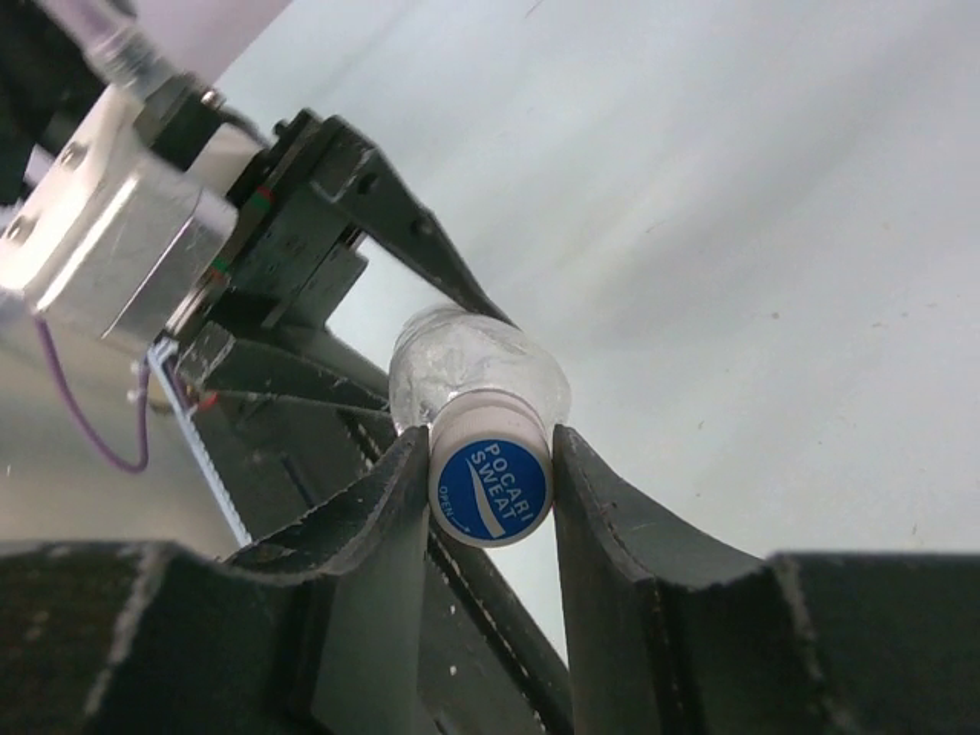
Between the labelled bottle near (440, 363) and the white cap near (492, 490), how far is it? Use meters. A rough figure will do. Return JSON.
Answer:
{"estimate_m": 0.07}
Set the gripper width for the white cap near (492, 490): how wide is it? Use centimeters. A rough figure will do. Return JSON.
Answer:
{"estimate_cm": 2}
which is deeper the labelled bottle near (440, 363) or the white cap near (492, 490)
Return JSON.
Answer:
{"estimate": "labelled bottle"}
